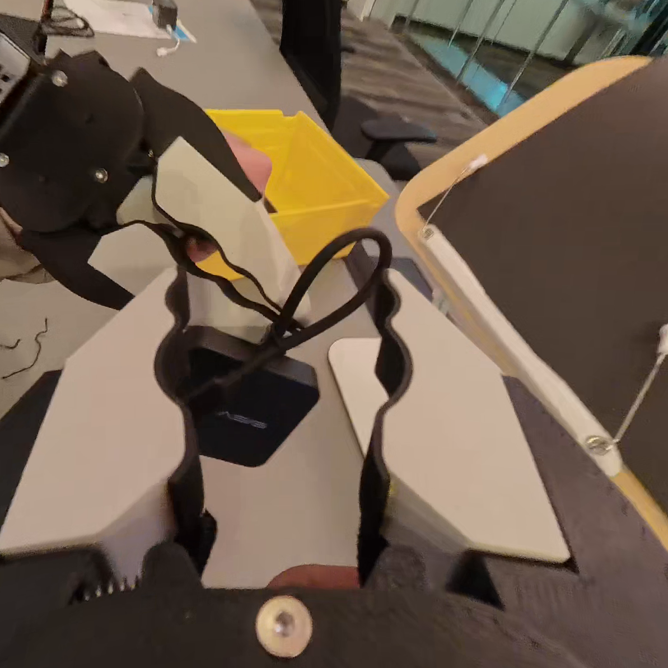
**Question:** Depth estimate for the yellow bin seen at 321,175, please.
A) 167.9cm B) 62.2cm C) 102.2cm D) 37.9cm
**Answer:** B

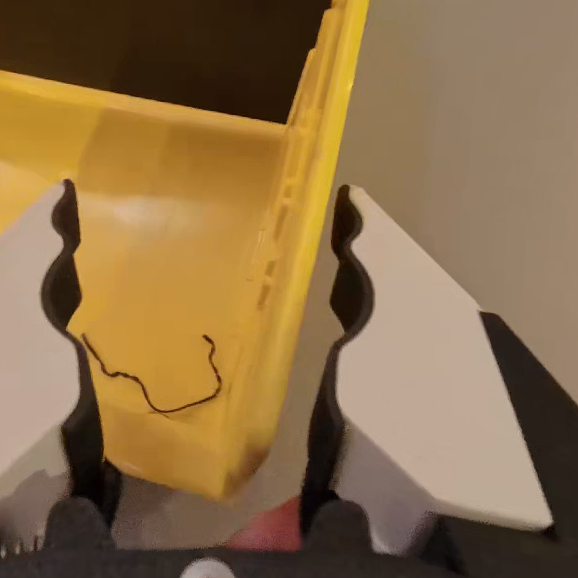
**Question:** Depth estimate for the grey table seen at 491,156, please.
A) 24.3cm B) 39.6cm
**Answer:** A

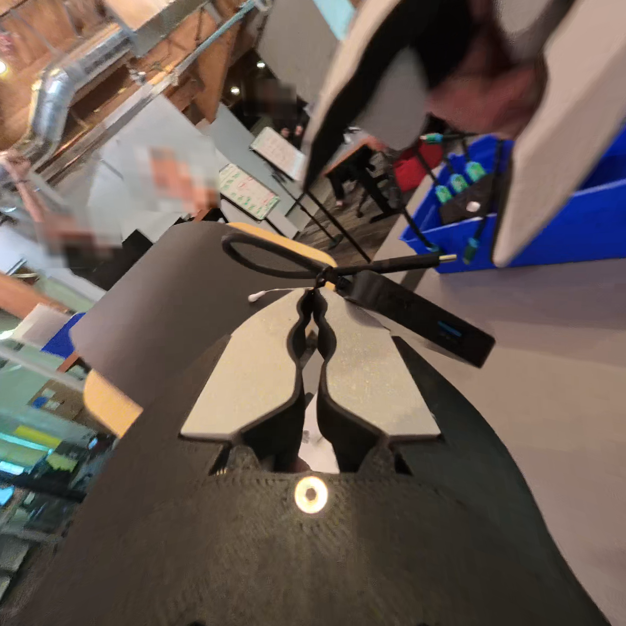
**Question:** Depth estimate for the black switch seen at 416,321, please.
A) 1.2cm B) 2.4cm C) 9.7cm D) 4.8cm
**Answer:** C

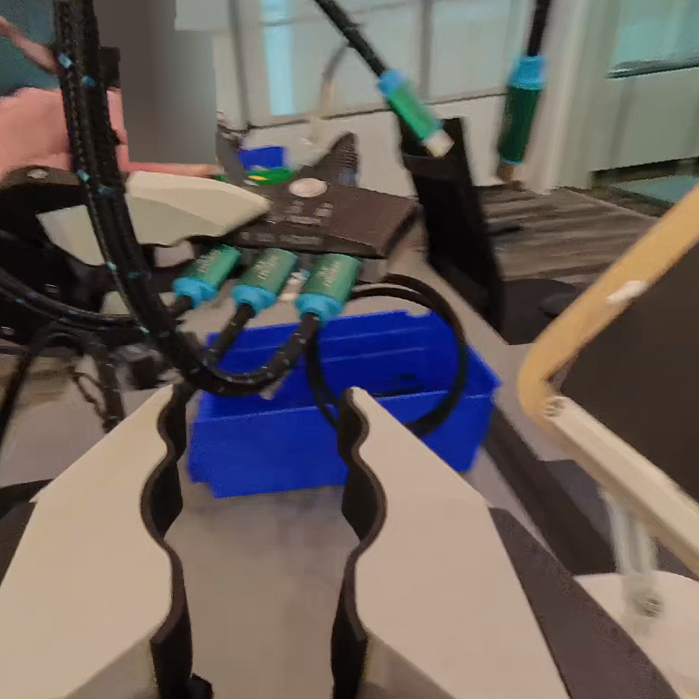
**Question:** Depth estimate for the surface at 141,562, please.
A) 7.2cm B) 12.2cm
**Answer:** A

